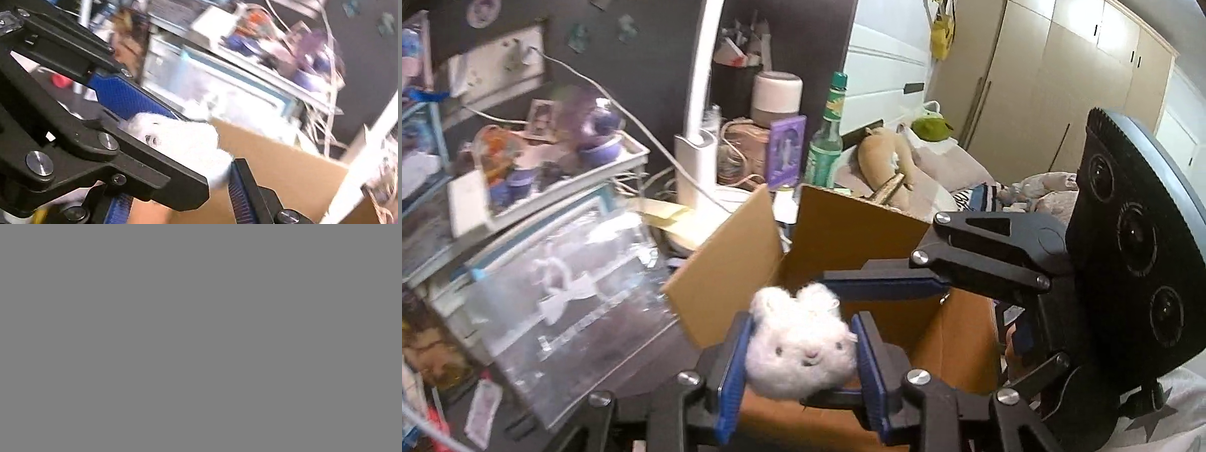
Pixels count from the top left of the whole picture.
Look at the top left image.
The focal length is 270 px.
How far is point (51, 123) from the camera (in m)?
0.067
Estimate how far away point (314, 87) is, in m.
0.345
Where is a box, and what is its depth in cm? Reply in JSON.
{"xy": [289, 161], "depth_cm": 19.6}
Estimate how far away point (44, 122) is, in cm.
6.7
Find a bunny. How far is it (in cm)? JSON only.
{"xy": [184, 139], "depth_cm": 11.6}
